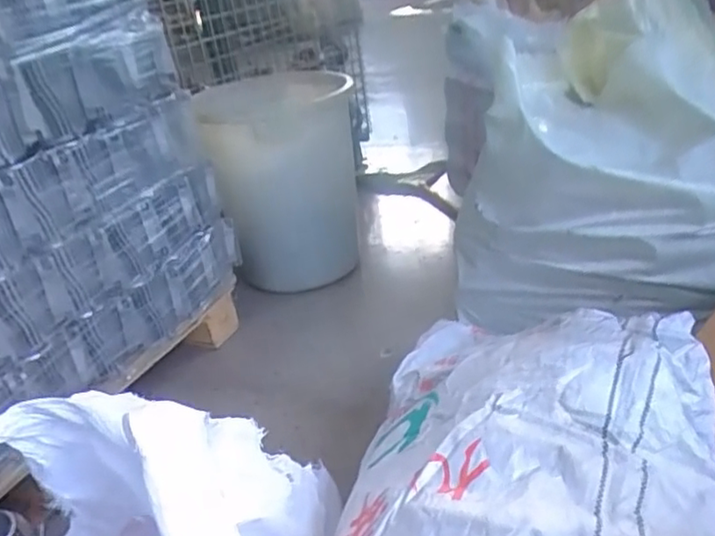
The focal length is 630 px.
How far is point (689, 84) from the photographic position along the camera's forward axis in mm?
987

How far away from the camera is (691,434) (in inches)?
23.56

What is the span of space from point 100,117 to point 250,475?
0.76 metres

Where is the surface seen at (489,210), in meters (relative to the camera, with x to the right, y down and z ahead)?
(0.232, -0.100, 1.104)

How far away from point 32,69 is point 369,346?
1.06m

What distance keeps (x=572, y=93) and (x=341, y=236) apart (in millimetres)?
674

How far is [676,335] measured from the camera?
0.77 metres

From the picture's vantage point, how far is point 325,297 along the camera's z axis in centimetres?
164.8

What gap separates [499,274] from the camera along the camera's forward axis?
3.785ft

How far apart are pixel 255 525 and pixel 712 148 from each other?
2.843 feet

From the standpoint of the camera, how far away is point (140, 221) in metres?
1.19

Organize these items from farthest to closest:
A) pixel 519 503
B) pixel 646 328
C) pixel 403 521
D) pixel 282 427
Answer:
pixel 282 427, pixel 646 328, pixel 403 521, pixel 519 503

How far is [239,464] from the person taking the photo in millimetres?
686

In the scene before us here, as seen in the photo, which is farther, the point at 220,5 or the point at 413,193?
the point at 413,193

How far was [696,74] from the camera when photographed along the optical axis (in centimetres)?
98.1

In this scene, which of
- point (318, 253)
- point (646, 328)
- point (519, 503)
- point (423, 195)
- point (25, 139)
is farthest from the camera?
point (423, 195)

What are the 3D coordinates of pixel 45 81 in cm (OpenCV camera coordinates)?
(-49.6, -29.6, 106.8)

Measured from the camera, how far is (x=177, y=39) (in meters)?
2.39

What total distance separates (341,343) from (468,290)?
648 mm

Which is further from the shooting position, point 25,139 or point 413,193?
point 413,193

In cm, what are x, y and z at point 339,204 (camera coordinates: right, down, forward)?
(-4.2, -14.9, 152.4)

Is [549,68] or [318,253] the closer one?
[549,68]

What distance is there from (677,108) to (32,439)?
3.329 feet
